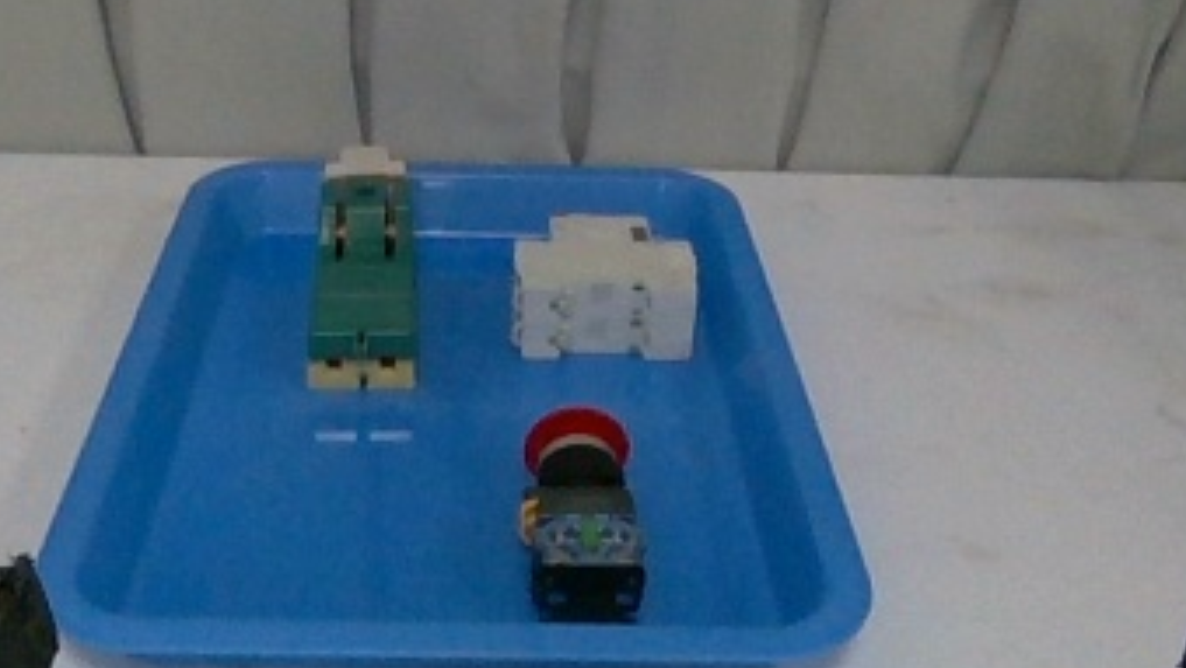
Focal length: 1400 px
Input: Would a 17 cm slot accommodate the white terminal block @ (603, 285) widthwise?
(1) Yes
(2) No
Output: 1
Input: Distance of the blue tray from the lens?
(1) 20 cm
(2) 51 cm
(3) 32 cm
Output: 2
